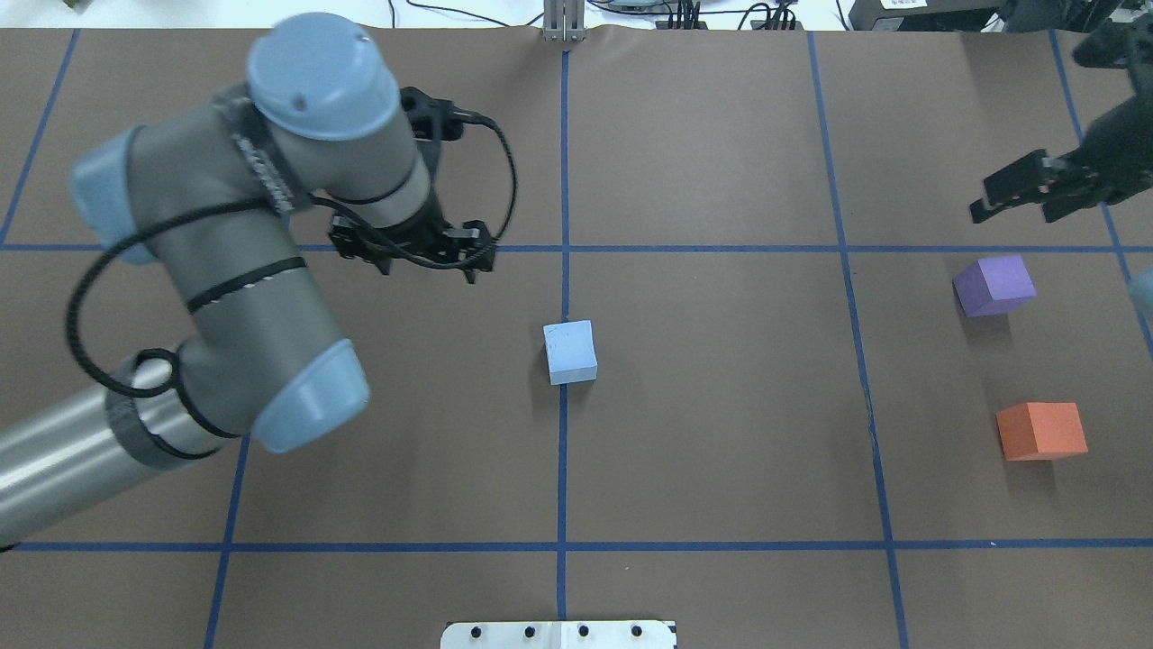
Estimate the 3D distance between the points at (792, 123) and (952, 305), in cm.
35.9
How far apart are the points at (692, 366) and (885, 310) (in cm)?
28.2
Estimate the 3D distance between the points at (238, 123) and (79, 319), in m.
0.69
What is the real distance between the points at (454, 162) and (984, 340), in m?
0.79
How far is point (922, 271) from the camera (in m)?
0.90
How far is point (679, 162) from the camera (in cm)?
95.1
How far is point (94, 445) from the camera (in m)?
0.39
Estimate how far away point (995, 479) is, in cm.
79.2
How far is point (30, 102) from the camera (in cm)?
97.7
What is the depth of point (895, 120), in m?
0.98
